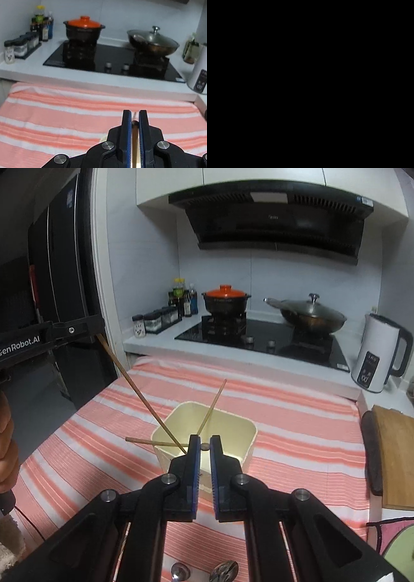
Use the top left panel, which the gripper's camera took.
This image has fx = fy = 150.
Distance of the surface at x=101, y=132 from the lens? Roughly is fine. Approx. 50 cm.
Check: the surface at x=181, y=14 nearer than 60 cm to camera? No.
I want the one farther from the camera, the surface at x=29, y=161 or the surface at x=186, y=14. The surface at x=186, y=14.
